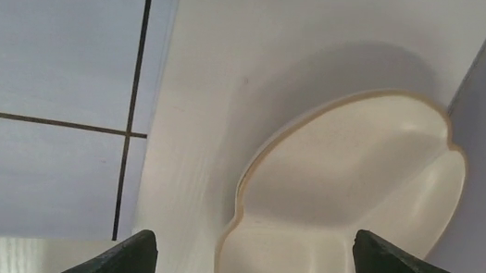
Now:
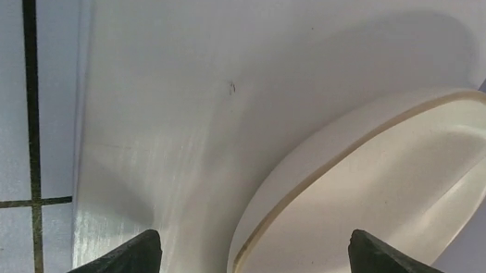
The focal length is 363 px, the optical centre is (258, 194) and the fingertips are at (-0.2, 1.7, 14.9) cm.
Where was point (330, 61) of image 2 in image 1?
[312, 70]
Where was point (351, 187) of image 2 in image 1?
[331, 162]
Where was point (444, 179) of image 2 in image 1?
[411, 168]
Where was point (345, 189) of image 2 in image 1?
[326, 162]
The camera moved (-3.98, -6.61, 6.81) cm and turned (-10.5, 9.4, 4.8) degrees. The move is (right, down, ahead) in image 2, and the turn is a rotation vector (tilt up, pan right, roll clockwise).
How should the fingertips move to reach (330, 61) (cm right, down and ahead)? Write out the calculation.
Same point in image 1: (312, 70)
Lens distortion: small
With the camera's turn undone = (312, 70) rotated by (10.5, -9.4, -4.8) degrees = (240, -11)
Shift in x = 240 - 330 = -90 px
Pixels from centre = 240 - 258 = -18 px
Depth = (focal length * move right - pixels from centre * move ahead) / shift = (363 * (-3.98) - (-18) * 6.81) / (-90) = (-1444.74 - (-122.58)) / (-90) = -1322.16 / (-90) = 14.7 cm
Right of the camera = (x - centre x) * depth / focal length = (330 - 258) * 14.7 / 363 = 2.9 cm
Down from the camera = (y - centre y) * depth / focal length = (61 - 194) * 14.7 / 363 = -5.4 cm
Offset = (right, down, depth) - fingertips = (2.9, -5.4, 14.7) - (-0.2, 1.7, 14.9) = (3.1, -7.1, -0.2) cm
Between the fingers? no
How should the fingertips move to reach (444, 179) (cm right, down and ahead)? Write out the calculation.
Same point in image 1: (411, 168)
Lens distortion: small
With the camera's turn undone = (411, 168) rotated by (10.5, -9.4, -4.8) degrees = (343, 92)
Shift in x = 343 - 444 = -101 px
Pixels from centre = 343 - 258 = 85 px
Depth = (focal length * move right - pixels from centre * move ahead) / shift = (363 * (-3.98) - 85 * 6.81) / (-101) = (-1444.74 - 578.85) / (-101) = -2023.59 / (-101) = 20.0 cm
Right of the camera ~ 10.4 cm
Down from the camera ~ -0.8 cm
Offset = (right, down, depth) - fingertips = (10.4, -0.8, 20.0) - (-0.2, 1.7, 14.9) = (10.6, -2.5, 5.1) cm
Between the fingers? no
